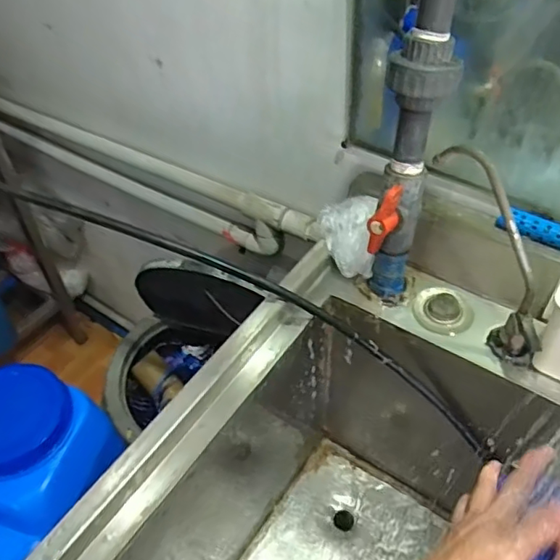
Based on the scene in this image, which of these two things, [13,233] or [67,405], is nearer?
[67,405]

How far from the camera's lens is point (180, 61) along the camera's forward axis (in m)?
0.904

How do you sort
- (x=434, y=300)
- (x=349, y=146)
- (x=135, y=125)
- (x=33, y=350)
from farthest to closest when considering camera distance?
1. (x=33, y=350)
2. (x=135, y=125)
3. (x=349, y=146)
4. (x=434, y=300)

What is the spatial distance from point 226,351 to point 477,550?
325mm

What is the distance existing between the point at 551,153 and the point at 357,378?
1.770 feet

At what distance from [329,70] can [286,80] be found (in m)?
0.083

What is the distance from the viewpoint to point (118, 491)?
52.1 centimetres

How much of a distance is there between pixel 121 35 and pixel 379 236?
661mm

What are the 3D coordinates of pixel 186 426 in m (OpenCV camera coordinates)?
(-0.096, 0.151, 0.576)

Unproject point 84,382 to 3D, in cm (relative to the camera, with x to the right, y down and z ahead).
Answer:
(-65.1, 34.2, 185.7)

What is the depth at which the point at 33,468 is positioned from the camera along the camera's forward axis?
0.588 meters

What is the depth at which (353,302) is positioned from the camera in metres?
0.716

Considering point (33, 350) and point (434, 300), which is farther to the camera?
point (33, 350)

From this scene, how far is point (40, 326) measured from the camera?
1.749 metres

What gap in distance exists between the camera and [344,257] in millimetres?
706

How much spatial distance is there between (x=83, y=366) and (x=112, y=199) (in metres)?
0.717

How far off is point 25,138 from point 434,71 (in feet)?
3.666

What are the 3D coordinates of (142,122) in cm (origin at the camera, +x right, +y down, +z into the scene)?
(-26.8, -30.7, 108.6)

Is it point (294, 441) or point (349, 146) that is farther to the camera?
point (294, 441)

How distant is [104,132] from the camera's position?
46.70 inches

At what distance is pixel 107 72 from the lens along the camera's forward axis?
1.072m

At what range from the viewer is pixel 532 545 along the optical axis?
1.234 ft

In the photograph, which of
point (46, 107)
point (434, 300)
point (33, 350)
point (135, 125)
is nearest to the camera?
point (434, 300)
